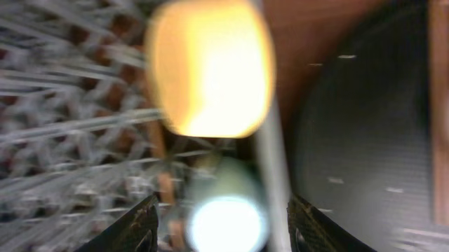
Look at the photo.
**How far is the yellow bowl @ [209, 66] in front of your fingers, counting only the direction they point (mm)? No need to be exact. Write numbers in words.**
Seventy-eight millimetres

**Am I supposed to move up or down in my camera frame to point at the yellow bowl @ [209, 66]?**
Up

